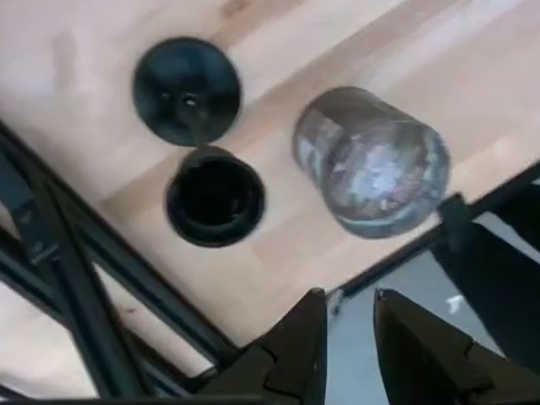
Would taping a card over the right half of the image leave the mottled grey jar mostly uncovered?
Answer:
No
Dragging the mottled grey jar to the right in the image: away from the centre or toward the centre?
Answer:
Away from the centre
